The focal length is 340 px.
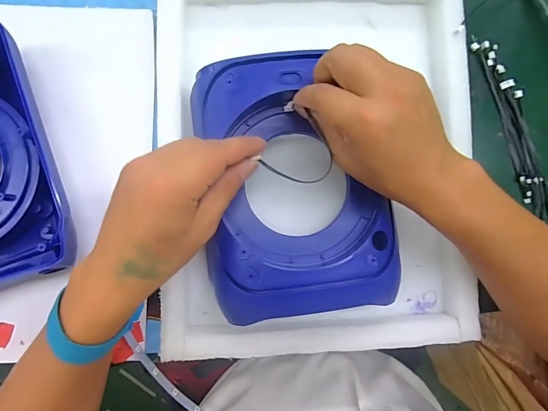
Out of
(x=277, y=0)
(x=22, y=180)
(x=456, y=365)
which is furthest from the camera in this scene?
(x=456, y=365)

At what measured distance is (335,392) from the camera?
0.36 meters

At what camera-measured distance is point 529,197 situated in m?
0.37

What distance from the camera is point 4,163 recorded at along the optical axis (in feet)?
0.96

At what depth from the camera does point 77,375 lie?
0.865 feet

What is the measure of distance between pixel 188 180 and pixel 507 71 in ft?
1.25

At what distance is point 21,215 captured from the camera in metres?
0.30

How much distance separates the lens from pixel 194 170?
0.22 m

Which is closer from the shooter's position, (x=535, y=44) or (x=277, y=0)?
(x=277, y=0)

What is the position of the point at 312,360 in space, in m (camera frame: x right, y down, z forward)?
(0.047, 0.185, 0.408)

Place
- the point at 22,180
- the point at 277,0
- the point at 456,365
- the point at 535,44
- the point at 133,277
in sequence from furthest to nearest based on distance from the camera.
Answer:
1. the point at 456,365
2. the point at 535,44
3. the point at 277,0
4. the point at 22,180
5. the point at 133,277

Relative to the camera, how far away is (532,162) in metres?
0.37

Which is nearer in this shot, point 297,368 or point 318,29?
point 318,29

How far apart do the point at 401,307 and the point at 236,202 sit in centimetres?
18.9

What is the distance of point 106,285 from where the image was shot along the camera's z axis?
0.23 metres

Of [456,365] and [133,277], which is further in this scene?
[456,365]

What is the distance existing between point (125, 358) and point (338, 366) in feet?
0.76

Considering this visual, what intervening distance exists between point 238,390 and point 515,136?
16.53 inches

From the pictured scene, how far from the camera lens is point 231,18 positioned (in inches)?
13.56

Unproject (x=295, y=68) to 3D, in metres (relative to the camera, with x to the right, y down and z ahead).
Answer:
(0.018, -0.114, 0.284)

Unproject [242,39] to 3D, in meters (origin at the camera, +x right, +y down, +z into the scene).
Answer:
(-0.033, -0.171, 0.351)

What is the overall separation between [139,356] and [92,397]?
0.05 metres

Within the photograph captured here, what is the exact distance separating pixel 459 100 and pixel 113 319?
0.35 m
